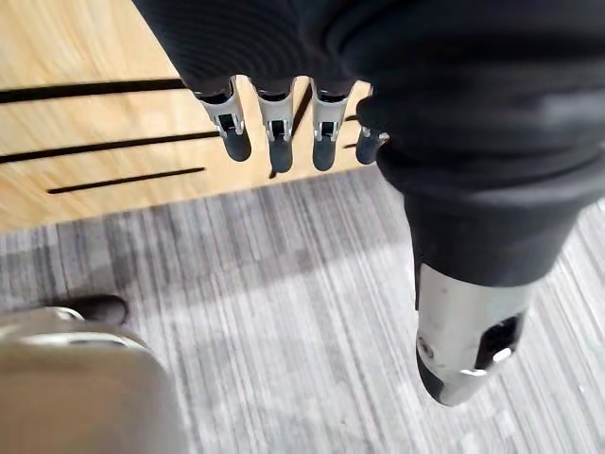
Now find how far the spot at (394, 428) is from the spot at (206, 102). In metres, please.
~0.666 m.
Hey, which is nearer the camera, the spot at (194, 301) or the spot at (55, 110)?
The spot at (55, 110).
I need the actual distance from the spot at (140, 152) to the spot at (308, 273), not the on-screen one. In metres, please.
~0.389 m.
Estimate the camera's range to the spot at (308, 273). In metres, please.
~0.633 m.
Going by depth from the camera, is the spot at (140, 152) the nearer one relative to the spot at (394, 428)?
Yes.
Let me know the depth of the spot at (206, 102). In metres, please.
~0.126 m.
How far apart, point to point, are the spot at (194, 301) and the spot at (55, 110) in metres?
~0.376 m.
